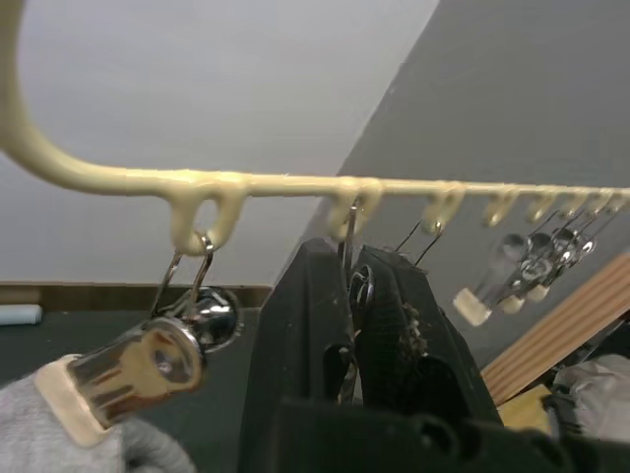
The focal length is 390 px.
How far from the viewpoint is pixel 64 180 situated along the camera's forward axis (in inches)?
3.35

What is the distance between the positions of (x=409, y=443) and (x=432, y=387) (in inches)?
0.63

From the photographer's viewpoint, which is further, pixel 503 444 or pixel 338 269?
pixel 338 269

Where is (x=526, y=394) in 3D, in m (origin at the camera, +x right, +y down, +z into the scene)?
(0.248, 0.183, 0.450)

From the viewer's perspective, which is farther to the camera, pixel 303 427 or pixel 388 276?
pixel 388 276

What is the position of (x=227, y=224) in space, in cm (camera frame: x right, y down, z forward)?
(-2.2, -0.4, 9.9)

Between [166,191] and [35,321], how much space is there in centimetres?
99.4

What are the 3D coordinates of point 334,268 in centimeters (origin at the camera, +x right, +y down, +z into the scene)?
(0.4, 0.6, 7.9)

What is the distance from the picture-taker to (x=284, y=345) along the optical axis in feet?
0.208

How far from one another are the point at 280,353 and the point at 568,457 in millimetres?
43

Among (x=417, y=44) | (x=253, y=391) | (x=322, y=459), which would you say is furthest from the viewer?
(x=417, y=44)

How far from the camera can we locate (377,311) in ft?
0.256

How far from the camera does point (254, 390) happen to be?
0.218 ft

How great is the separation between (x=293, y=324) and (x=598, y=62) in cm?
75.6

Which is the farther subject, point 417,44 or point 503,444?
point 417,44

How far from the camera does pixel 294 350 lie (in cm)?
6.2

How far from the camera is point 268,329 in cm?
7.3

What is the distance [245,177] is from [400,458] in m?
0.067

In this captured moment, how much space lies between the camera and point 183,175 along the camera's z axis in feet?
0.275

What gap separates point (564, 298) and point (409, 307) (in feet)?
1.596

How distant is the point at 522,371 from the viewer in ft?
1.631

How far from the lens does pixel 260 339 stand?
7.3cm

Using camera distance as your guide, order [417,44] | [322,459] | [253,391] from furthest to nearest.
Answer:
[417,44] > [253,391] > [322,459]
